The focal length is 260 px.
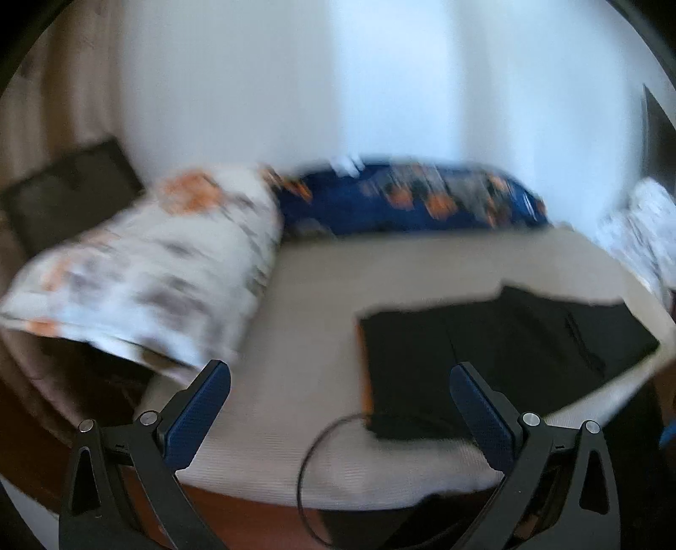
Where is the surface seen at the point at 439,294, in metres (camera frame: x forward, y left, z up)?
(0.419, -0.170, -0.013)

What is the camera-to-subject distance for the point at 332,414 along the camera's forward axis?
257mm

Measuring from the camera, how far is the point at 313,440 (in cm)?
23.1

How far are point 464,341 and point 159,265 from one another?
1.174 feet

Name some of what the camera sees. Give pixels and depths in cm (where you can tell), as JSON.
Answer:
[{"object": "blue flowered pillow", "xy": [414, 198], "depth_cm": 58.5}, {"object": "thin dark cord", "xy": [303, 466]}, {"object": "white wall", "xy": [338, 84], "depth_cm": 55.0}, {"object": "bed", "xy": [295, 296], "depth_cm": 43.6}, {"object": "black pants", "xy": [486, 355], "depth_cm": 27.6}, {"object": "white flowered pillow", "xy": [161, 262], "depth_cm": 21.7}]

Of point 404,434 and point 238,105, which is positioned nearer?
point 404,434

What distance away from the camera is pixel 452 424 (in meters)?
0.211

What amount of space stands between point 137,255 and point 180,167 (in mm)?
622

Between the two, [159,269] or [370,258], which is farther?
[370,258]

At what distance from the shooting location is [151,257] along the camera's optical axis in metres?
0.215

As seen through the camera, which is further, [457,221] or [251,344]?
[457,221]

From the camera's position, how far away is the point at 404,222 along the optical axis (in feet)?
1.953

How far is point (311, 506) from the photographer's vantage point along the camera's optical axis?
17.5cm

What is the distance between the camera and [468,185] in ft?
1.915

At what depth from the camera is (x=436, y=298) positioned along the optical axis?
1.346 ft

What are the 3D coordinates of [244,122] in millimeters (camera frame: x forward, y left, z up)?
(592, 267, 460)

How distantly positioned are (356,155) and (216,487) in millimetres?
774

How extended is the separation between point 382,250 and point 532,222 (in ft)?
1.724
